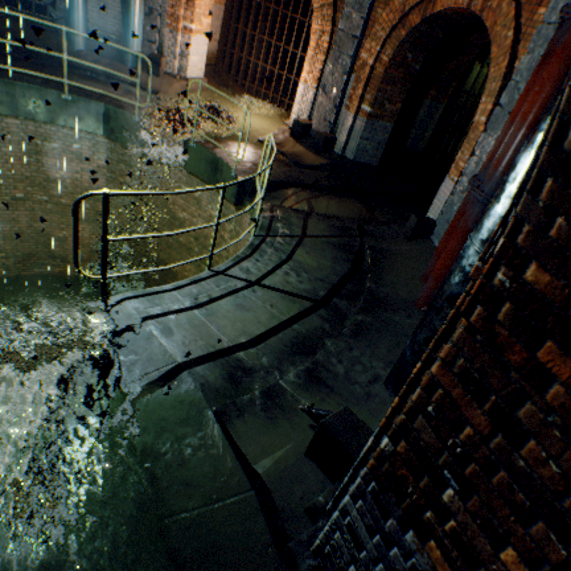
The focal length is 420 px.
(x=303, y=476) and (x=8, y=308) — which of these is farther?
(x=8, y=308)

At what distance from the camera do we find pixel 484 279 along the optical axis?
4.96 feet

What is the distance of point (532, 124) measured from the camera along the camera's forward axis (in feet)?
15.6

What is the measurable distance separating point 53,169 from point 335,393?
9.97 meters

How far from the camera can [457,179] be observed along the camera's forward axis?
7.87 m

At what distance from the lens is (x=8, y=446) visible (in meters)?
3.45

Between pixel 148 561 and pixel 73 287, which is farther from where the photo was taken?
pixel 73 287

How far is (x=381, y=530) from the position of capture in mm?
2063

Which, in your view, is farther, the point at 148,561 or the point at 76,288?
the point at 76,288

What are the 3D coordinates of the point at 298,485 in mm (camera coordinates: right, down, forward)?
(102, 1589, 3192)

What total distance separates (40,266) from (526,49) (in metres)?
12.5

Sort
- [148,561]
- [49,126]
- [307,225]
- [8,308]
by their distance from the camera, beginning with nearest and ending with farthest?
[148,561] → [307,225] → [49,126] → [8,308]

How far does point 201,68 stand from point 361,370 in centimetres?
1191

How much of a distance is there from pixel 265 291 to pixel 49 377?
2.72 meters

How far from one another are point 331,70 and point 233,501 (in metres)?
10.6

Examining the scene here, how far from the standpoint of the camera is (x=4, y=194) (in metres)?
11.1

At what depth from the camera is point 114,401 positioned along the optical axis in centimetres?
407

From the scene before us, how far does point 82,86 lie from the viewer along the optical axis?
10079 millimetres

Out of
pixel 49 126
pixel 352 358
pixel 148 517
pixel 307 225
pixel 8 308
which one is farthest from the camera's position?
pixel 8 308

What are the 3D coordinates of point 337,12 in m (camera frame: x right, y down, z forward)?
(1.31, -6.44, 10.85)

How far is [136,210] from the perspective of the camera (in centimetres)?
1186

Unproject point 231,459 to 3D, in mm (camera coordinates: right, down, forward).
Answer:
(-461, 1526, 3600)

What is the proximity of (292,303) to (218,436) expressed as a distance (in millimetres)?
2466
